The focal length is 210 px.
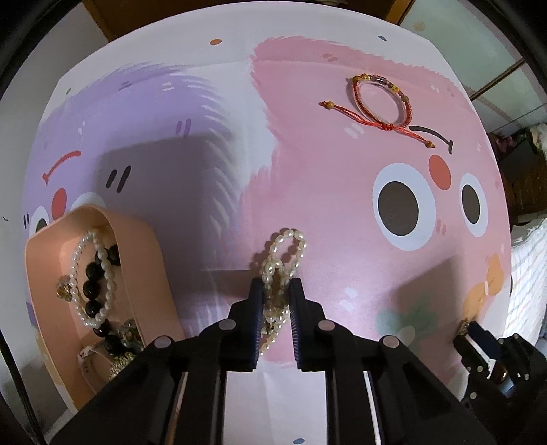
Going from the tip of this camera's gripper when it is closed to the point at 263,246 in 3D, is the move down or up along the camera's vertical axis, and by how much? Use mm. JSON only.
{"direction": "up", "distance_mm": 26}

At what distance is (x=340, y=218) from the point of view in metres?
0.134

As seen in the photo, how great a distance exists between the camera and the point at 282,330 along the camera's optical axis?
0.416 ft

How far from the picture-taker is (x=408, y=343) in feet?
0.427

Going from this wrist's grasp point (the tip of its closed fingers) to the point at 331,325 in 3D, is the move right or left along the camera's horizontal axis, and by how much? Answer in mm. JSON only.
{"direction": "right", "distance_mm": 25}

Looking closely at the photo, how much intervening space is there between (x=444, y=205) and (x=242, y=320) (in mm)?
186

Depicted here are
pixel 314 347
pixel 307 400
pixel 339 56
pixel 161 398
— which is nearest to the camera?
pixel 161 398

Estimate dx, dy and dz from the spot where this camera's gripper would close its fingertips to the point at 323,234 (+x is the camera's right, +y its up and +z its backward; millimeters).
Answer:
(33, 34, -2)

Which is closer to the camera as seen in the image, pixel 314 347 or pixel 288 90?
pixel 314 347

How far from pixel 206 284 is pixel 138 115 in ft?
0.497

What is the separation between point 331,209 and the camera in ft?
0.441

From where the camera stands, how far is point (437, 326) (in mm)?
132

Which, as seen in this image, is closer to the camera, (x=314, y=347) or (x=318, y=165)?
(x=314, y=347)

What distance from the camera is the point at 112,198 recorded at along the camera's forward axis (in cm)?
12.8

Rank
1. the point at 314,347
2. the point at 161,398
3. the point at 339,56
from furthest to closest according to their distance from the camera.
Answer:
1. the point at 339,56
2. the point at 314,347
3. the point at 161,398

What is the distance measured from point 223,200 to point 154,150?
2.75 inches

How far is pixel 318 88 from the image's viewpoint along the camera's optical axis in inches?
5.56

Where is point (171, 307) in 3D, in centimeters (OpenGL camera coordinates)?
(-6.5, -4.9, -12.0)

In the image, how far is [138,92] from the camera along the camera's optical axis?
0.135m

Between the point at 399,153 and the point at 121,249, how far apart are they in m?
0.200

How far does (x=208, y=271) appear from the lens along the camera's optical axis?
128 mm

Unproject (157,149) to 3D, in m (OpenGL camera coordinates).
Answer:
(-0.085, 0.062, -0.132)

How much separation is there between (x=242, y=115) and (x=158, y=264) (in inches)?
4.66

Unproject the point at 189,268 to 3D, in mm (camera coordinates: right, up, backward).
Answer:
(-53, -23, -127)

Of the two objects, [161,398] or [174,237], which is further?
[174,237]

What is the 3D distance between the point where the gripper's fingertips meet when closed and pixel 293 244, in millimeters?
30

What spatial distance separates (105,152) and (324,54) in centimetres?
22.0
